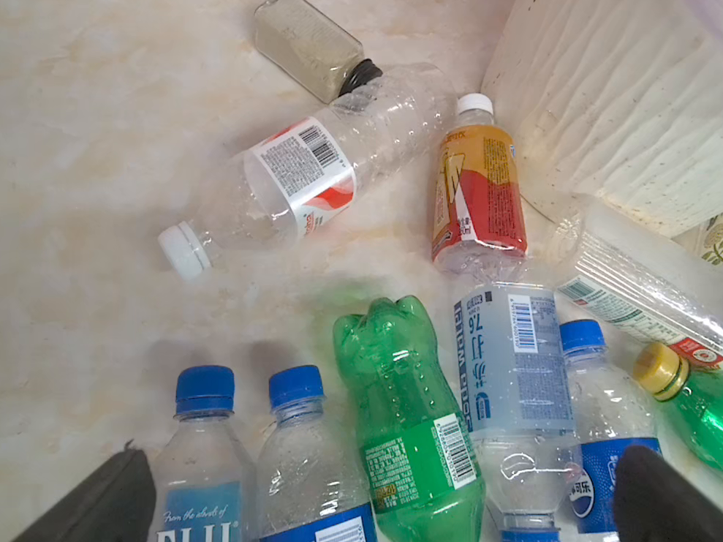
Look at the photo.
<question>Depth to the red-and-white label at pixel (304, 161), please. In centimetres, please.</question>
<answer>30.5 cm</answer>
<question>The red-and-white label at pixel (304, 161) width, in centimetres?</question>
<answer>4.7 cm</answer>
<question>What depth would a depth sensor at the camera report for the green bottle at pixel (416, 450), in centimetres?</question>
<answer>24.6 cm</answer>
<question>How long would a straight line from the green bottle at pixel (416, 450) to the red-and-white label at pixel (304, 161) be, in centimetres?</question>
<answer>16.6 cm</answer>
